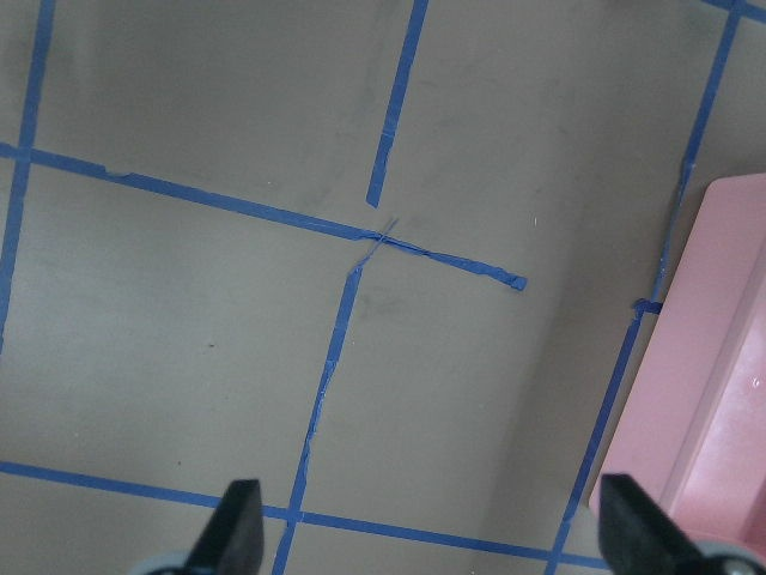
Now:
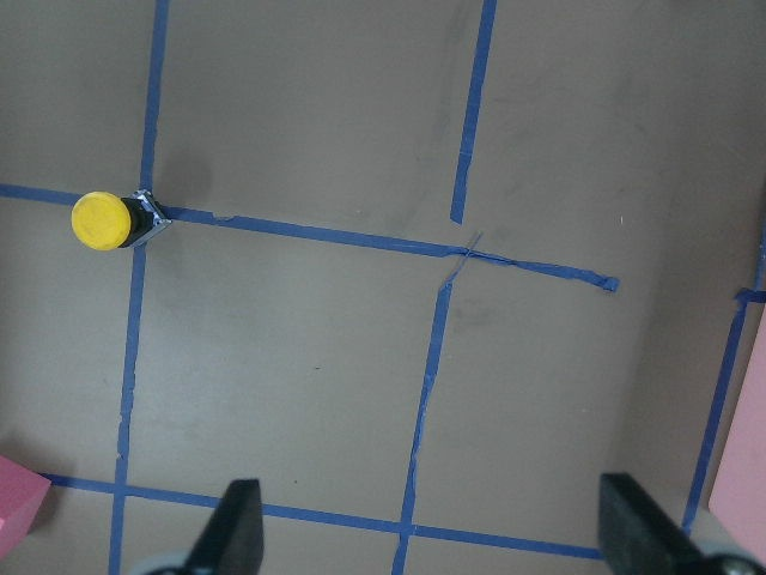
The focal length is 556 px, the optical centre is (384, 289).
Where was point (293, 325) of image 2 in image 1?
[189, 297]
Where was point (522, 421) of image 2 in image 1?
[420, 412]
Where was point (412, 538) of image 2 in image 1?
[299, 525]
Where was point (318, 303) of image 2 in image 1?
[218, 277]
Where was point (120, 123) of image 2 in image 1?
[2, 53]
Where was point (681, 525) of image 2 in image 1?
[562, 520]
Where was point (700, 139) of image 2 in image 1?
[617, 148]
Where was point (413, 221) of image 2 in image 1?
[327, 199]
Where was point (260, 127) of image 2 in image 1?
[167, 78]
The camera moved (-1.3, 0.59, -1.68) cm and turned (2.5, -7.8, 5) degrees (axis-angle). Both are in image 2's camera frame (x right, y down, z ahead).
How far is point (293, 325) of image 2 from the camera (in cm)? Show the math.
Match in image 1: (189, 297)
Lens distortion: small
Corrected for the turn = (189, 297) rotated by (-2.5, 7.8, -5) degrees = (273, 334)
Parallax in x = 273 − 293 = -20 px
Pixels from centre = 273 − 384 = -111 px
Depth = (focal length × move right − pixels from centre × move ahead) / parallax = (556 × (-1.3) − (-111) × (-1.68)) / (-20) = (-722.8 − 186.48) / (-20) = -909.28 / (-20) = 45.5 cm
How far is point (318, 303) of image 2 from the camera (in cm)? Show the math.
Match in image 1: (218, 277)
Lens distortion: small
Corrected for the turn = (218, 277) rotated by (-2.5, 7.8, -5) degrees = (298, 312)
Parallax in x = 298 − 318 = -20 px
Pixels from centre = 298 − 384 = -86 px
Depth = (focal length × move right − pixels from centre × move ahead) / parallax = (556 × (-1.3) − (-86) × (-1.68)) / (-20) = (-722.8 − 144.48) / (-20) = -867.28 / (-20) = 43.4 cm
